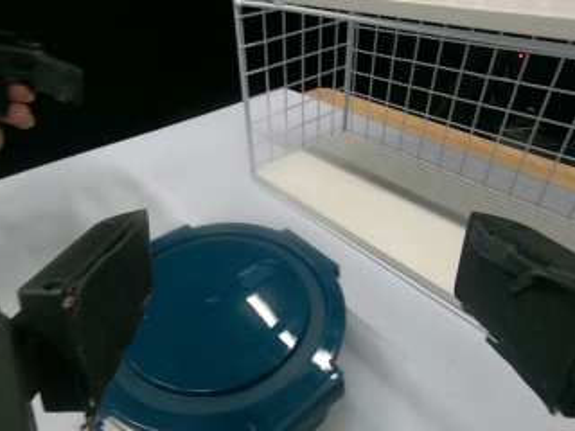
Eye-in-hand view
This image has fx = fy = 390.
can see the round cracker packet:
No.
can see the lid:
Yes.
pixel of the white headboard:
No white headboard visible.
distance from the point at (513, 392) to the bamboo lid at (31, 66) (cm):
Not in frame.
